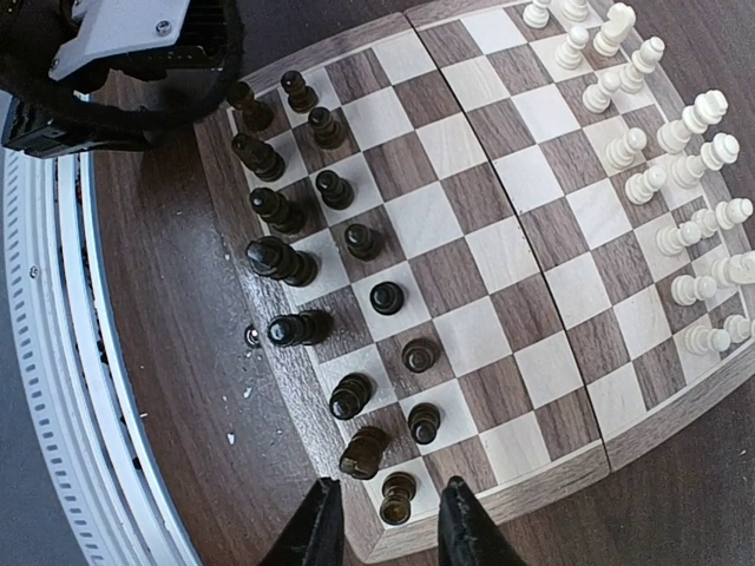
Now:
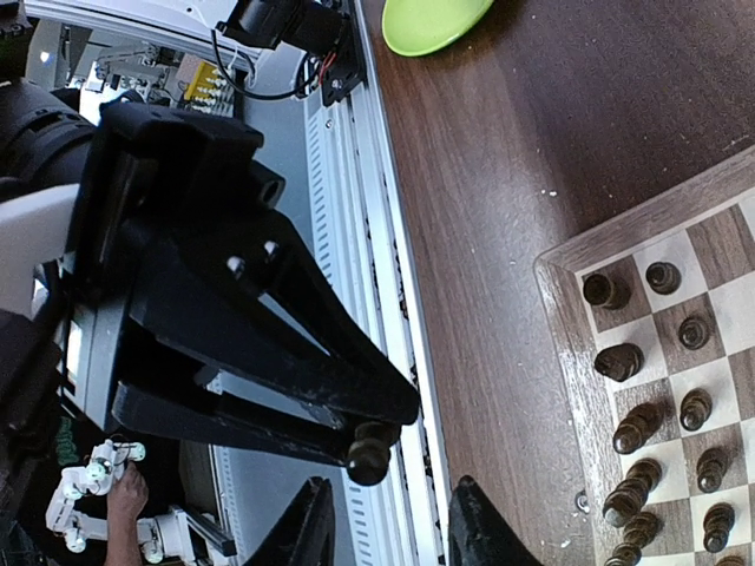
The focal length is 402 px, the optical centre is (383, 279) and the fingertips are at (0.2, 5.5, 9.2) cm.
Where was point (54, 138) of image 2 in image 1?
out of view
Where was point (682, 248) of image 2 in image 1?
[320, 79]
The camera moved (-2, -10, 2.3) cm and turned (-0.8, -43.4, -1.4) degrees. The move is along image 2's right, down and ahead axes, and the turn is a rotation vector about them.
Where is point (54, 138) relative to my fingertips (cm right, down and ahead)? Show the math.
In image 1: out of view, so can't triangulate
Depth ≈ 9.0 cm
Right of the camera ≈ -10.2 cm
Down from the camera ≈ -4.4 cm
From the fingertips = (right, down, depth) - fingertips = (-10.2, -4.4, 9.0) - (0.2, 5.5, 9.2) = (-10.4, -9.9, -0.2) cm
Between the fingers? no
